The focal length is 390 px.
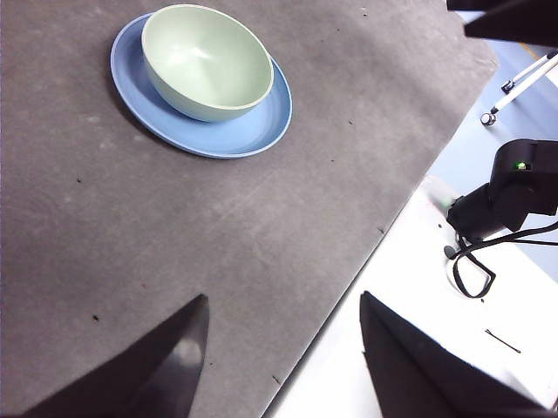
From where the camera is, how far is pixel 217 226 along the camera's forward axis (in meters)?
0.39

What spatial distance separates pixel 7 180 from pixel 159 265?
0.455 ft

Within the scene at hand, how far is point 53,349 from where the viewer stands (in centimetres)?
28.9

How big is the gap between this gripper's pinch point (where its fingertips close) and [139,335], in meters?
0.24

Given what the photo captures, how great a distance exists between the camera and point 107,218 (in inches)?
13.65

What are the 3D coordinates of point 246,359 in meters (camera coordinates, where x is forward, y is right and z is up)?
(0.346, -0.034, -0.131)

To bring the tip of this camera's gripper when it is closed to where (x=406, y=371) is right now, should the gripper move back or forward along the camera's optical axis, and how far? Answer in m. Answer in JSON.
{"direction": "back", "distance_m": 0.039}

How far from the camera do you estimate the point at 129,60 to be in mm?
417

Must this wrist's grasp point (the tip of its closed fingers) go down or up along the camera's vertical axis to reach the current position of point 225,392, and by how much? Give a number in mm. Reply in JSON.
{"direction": "down", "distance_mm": 121}

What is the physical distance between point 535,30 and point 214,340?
0.31 m

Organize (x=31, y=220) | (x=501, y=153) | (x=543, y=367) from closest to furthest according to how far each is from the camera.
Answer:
1. (x=31, y=220)
2. (x=501, y=153)
3. (x=543, y=367)

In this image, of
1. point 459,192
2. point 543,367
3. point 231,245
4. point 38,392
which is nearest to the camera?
point 38,392

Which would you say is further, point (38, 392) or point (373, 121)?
point (373, 121)

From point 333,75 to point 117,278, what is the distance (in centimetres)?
41.0

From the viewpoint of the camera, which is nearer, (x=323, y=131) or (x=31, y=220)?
(x=31, y=220)

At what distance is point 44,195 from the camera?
1.088 ft

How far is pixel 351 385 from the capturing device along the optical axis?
376mm

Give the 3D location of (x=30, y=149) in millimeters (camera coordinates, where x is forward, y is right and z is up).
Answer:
(344, -220, 52)

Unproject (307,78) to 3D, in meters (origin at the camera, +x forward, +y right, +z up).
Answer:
(0.547, 0.030, 0.181)

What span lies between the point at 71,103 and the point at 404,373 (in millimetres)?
397

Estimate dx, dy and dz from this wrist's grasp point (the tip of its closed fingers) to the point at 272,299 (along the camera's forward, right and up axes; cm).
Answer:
(25.8, -1.4, -5.7)

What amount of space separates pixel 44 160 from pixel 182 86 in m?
0.17

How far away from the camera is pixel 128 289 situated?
0.33 meters

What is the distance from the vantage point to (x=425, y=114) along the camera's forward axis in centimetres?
63.2

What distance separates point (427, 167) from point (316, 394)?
1.182 ft

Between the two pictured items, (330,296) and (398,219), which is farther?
(398,219)

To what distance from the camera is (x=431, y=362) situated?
0.264 feet
